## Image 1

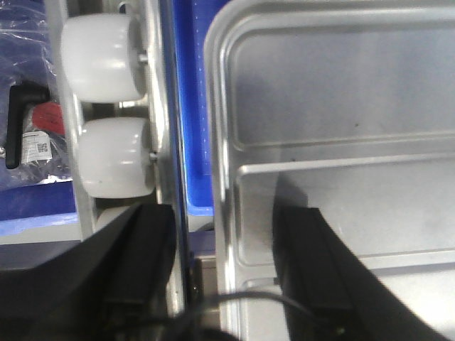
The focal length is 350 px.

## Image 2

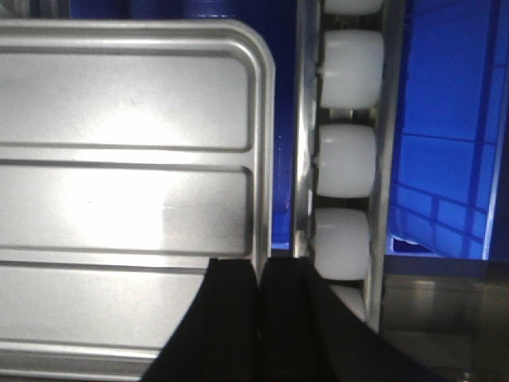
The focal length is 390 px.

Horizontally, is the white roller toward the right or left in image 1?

Left

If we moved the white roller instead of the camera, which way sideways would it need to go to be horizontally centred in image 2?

Left

